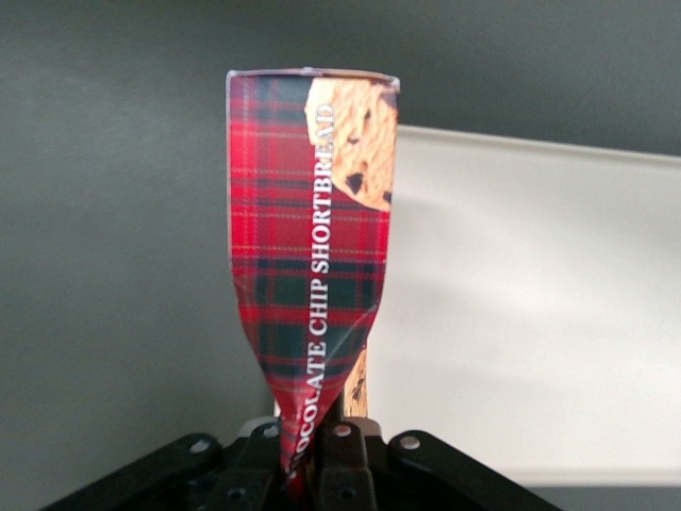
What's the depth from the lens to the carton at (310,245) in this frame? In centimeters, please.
9.2
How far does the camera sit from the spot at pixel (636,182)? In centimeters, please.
31.6
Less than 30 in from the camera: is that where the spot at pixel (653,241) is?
Yep.
